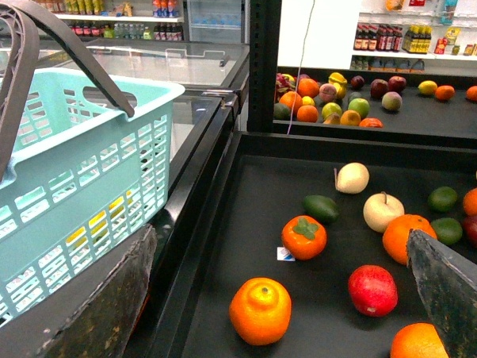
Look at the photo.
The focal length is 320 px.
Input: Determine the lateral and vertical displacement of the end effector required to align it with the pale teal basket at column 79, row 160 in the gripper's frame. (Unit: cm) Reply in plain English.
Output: The sideways and vertical offset from the gripper's axis to the pale teal basket at column 79, row 160 is 17.0 cm to the left and 6.9 cm down.
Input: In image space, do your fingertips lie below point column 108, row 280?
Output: No.
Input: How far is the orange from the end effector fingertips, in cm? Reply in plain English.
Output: The fingertips are 39.3 cm from the orange.
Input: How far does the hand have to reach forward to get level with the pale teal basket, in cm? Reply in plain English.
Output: 18.1 cm in the pointing direction.
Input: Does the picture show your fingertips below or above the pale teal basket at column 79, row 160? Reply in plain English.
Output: In the picture, the fingertips are below the pale teal basket at column 79, row 160.
